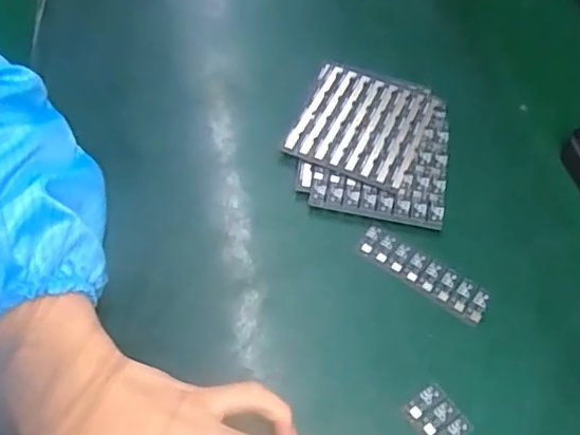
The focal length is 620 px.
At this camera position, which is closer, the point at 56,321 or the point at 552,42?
the point at 56,321

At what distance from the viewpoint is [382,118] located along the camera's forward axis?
489mm

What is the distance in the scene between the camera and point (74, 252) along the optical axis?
1.184 ft

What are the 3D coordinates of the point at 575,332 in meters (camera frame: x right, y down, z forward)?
(0.186, 0.075, 0.396)

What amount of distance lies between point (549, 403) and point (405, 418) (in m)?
0.090

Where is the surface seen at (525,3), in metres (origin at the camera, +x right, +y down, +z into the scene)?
(0.222, -0.202, 0.584)

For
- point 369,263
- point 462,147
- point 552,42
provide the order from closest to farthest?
point 369,263, point 462,147, point 552,42

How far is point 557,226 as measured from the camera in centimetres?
44.4

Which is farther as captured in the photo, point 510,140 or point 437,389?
point 510,140

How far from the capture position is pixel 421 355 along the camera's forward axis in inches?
15.11

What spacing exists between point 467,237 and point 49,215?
279 mm

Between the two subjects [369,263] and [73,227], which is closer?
[73,227]

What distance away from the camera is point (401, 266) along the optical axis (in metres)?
0.419

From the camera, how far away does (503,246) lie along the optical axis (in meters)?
0.436

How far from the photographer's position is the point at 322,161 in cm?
46.1

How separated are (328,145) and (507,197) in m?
0.142

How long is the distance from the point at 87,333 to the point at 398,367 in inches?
7.29

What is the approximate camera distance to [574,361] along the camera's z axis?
38.4 cm

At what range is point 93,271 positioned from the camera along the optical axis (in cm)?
36.8

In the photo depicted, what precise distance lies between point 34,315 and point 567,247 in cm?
35.0

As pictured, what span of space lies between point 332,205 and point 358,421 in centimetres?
15.2

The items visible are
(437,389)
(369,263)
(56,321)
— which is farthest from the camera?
(369,263)

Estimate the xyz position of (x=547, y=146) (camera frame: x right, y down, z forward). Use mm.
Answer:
(208, -58, 496)
